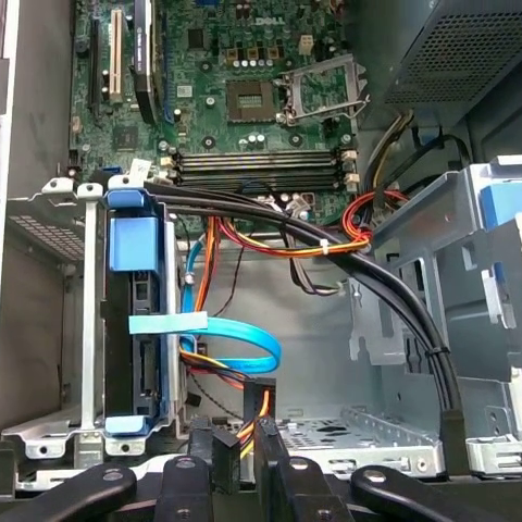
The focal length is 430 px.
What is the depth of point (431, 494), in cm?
9.9
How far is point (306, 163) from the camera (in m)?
0.360
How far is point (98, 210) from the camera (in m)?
0.217
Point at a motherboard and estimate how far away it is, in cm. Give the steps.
Pixel: (235, 95)
Endpoints: (72, 101), (355, 113)
Size in pixels = sqrt((355 - 72)**2 + (113 - 101)**2) = 283 px
True size ~ 24.9 cm
Distance from the camera = focal length * true size / size in pixels = 430 * 24.9 / 283 = 37.8 cm
